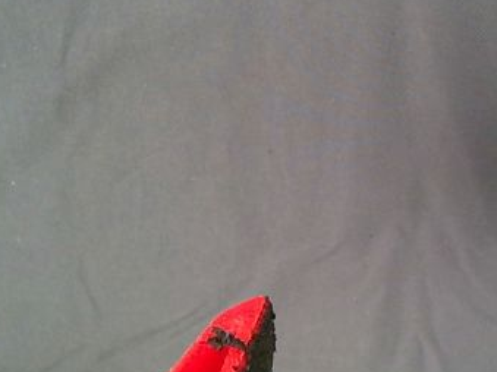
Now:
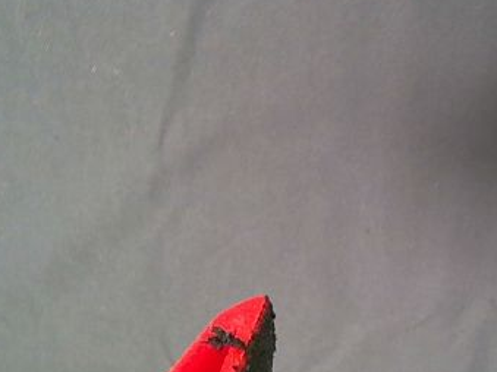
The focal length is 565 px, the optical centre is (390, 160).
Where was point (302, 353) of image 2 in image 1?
[218, 287]
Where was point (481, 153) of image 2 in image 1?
[373, 66]
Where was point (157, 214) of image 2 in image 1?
[65, 135]
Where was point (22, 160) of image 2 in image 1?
out of view
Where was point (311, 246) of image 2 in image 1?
[217, 168]
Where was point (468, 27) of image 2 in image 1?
out of view
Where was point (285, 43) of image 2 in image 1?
out of view
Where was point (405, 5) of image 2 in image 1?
out of view
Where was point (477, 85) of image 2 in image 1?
out of view
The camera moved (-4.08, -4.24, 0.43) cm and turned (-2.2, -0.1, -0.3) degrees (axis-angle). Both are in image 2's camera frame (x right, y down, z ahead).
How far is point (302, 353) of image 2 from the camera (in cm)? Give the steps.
Same point in image 1: (218, 287)
Lens distortion: small
Without the rotation = (218, 287) rotated by (2.2, 0.1, 0.3) degrees = (220, 263)
Parallax in y = 263 − 353 = -90 px
Pixels from centre = 263 − 160 = 103 px
Depth = (focal length × move down − pixels from centre × move ahead) ÷ parallax = (565 × (-4.24) − 103 × 0.43) ÷ (-90) = (-2395.6 − 44.29) ÷ (-90) = -2439.89 ÷ (-90) = 27.1 cm
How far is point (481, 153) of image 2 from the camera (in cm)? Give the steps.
Same point in image 1: (373, 66)
Lens distortion: small
Without the rotation = (373, 66) rotated by (2.2, 0.1, 0.3) degrees = (374, 43)
Parallax in y = 43 − 153 = -110 px
Pixels from centre = 43 − 160 = -117 px
Depth = (focal length × move down − pixels from centre × move ahead) ÷ parallax = (565 × (-4.24) − (-117) × 0.43) ÷ (-110) = (-2395.6 − (-50.31)) ÷ (-110) = -2345.29 ÷ (-110) = 21.3 cm
